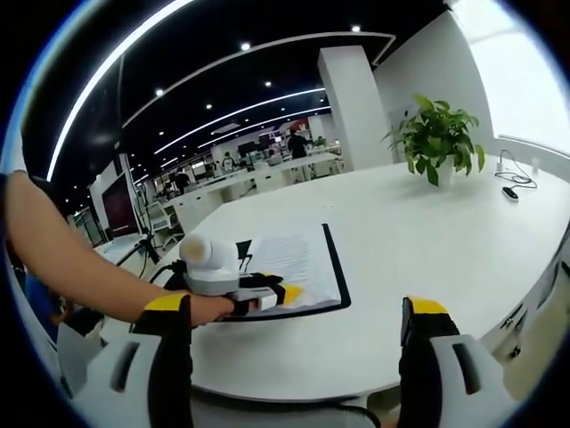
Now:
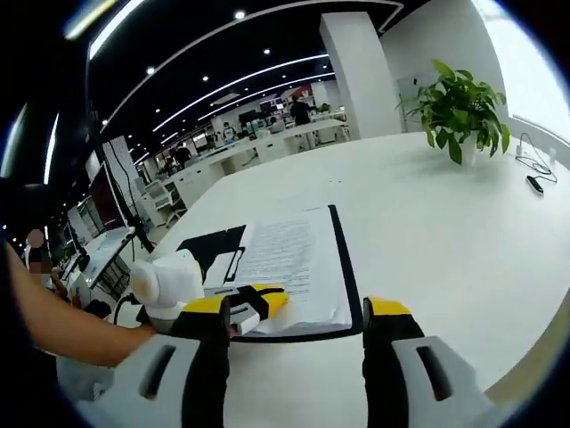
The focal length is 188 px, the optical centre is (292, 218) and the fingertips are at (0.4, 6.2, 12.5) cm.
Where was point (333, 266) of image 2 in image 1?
[326, 266]
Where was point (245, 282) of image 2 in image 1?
[255, 271]
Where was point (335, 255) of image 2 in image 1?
[327, 259]
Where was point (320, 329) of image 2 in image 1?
[318, 305]
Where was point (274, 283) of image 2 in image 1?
[279, 277]
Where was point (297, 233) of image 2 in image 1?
[295, 244]
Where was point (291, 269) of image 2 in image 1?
[292, 268]
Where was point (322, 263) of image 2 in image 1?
[318, 264]
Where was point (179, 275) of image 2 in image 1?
[226, 248]
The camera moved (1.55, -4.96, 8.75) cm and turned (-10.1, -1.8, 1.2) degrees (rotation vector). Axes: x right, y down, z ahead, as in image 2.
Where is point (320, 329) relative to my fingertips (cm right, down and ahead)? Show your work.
Same point in image 1: (318, 305)
Lens distortion: too large to triangulate
Estimated depth ≈ 20.1 cm
Right of the camera ≈ 3.4 cm
Down from the camera ≈ 13.6 cm
Offset = (right, down, depth) - fingertips = (3.4, 13.6, 20.1) - (0.4, 6.2, 12.5) = (3.0, 7.4, 7.6) cm
Between the fingers? no
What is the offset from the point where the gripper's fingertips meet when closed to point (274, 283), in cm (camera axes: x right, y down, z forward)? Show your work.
Same point in image 1: (279, 277)
Lens distortion: small
Corrected for the turn = (279, 277) rotated by (10.1, 1.8, -1.2) degrees = (286, 242)
Shift in y = 242 - 283 = -41 px
Pixels from centre = 242 - 218 = 24 px
Depth = (focal length · move down - pixels from centre · move ahead) / shift = (188 · (-4.96) - 24 · 8.75) / (-41) = (-932.48 - 210) / (-41) = -1142.48 / (-41) = 27.9 cm
Right of the camera ≈ -2.8 cm
Down from the camera ≈ 9.9 cm
Offset = (right, down, depth) - fingertips = (-2.8, 9.9, 27.9) - (0.4, 6.2, 12.5) = (-3.2, 3.7, 15.4) cm
Between the fingers? no
